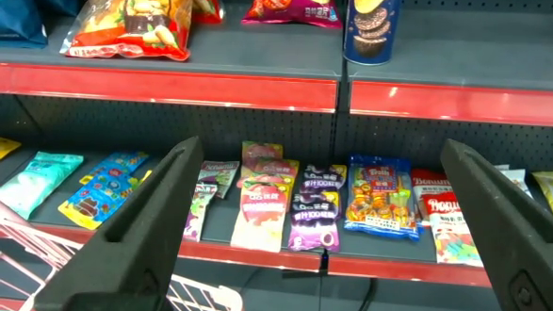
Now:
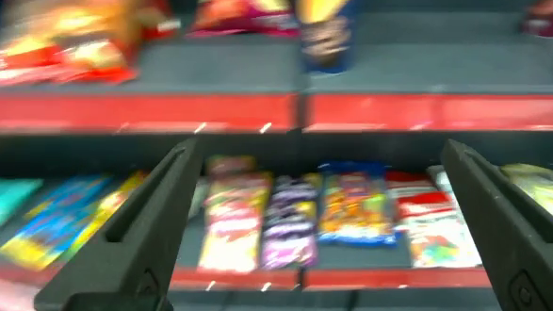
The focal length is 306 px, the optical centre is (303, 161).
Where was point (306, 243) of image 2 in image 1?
[329, 231]
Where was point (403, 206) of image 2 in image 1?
[428, 203]
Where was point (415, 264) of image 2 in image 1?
[439, 259]
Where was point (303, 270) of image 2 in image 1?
[327, 256]
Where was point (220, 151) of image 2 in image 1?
[254, 137]
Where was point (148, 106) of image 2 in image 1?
[200, 84]
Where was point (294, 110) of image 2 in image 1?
[334, 95]
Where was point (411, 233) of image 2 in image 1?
[435, 229]
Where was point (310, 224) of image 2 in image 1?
[334, 213]
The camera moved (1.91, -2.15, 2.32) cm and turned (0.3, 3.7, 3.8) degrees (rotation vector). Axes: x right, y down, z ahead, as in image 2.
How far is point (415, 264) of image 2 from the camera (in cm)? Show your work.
In image 1: (439, 259)
Lens distortion: small
Corrected for the turn = (439, 259) rotated by (-0.3, -3.7, -3.8) degrees = (422, 250)
Shift in y = 250 − 264 = -14 px
Pixels from centre = 250 − 161 = 89 px
Depth = (focal length × move down − pixels from centre × move ahead) ÷ shift = (306 × (-2.15) − 89 × 2.32) ÷ (-14) = (-657.9 − 206.48) ÷ (-14) = -864.38 ÷ (-14) = 61.7 cm
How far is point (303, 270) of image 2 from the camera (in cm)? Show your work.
In image 1: (327, 256)
Lens distortion: small
Corrected for the turn = (327, 256) rotated by (-0.3, -3.7, -3.8) degrees = (314, 256)
Shift in y = 256 − 270 = -14 px
Pixels from centre = 256 − 161 = 95 px
Depth = (focal length × move down − pixels from centre × move ahead) ÷ shift = (306 × (-2.15) − 95 × 2.32) ÷ (-14) = (-657.9 − 220.4) ÷ (-14) = -878.3 ÷ (-14) = 62.7 cm
